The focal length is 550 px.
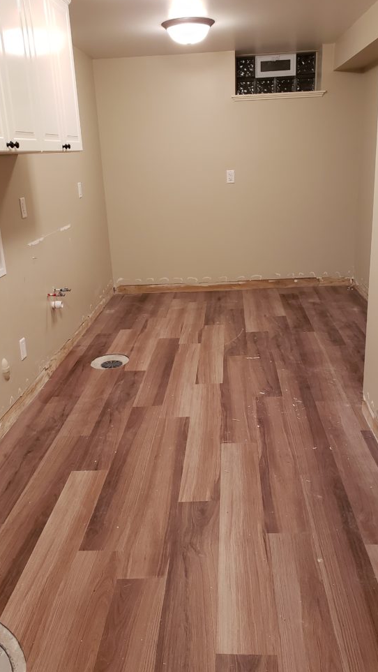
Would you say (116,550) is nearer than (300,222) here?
Yes

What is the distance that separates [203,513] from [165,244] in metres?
3.77

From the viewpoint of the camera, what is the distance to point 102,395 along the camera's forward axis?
3.44 metres

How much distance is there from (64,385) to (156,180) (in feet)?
8.79

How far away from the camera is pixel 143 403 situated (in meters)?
3.29

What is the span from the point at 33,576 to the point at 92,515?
372 millimetres

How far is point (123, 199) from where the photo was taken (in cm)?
554

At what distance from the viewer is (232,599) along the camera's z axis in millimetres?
1841

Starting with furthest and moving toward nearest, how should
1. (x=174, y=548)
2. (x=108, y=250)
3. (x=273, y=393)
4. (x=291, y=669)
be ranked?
(x=108, y=250) → (x=273, y=393) → (x=174, y=548) → (x=291, y=669)

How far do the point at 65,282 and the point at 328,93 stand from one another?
3.05 m

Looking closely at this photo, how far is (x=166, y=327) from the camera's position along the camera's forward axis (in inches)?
184

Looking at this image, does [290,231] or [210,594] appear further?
[290,231]

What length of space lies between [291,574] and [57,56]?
9.24ft

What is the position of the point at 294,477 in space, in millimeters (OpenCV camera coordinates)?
(481, 644, 2493)

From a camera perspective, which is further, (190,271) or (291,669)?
(190,271)

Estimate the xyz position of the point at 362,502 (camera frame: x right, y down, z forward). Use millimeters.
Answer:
(725, 697, 2291)

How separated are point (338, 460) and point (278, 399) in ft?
2.29

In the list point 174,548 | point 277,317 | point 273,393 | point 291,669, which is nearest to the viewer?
point 291,669

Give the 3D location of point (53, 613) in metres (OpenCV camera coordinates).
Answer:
(-0.45, 0.92, 1.83)

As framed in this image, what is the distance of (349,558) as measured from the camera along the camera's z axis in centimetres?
199

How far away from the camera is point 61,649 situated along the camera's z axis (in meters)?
1.69

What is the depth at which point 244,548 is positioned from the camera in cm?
207

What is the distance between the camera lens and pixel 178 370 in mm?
3738
